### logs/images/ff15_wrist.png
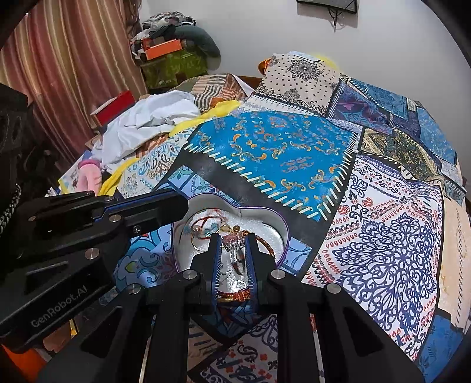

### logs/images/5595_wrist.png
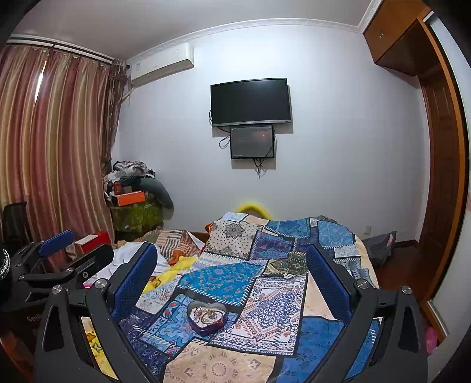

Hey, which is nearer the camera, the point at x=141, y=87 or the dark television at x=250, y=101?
Should be the dark television at x=250, y=101.
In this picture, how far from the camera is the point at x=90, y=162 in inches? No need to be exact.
It's 60 inches away.
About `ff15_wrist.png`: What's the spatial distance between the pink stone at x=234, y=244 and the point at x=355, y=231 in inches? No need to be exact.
Somewhere around 5 inches.
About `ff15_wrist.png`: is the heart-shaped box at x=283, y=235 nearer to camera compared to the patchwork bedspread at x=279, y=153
Yes
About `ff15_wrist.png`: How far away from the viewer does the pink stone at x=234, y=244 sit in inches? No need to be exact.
The camera is 5 inches from the pink stone at x=234, y=244.
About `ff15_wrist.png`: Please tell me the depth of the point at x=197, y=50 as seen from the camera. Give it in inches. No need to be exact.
That's 46 inches.
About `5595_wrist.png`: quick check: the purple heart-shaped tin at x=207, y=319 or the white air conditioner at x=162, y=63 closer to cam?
The purple heart-shaped tin is the nearer one.
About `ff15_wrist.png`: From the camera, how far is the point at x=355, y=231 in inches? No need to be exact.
6 inches or so.
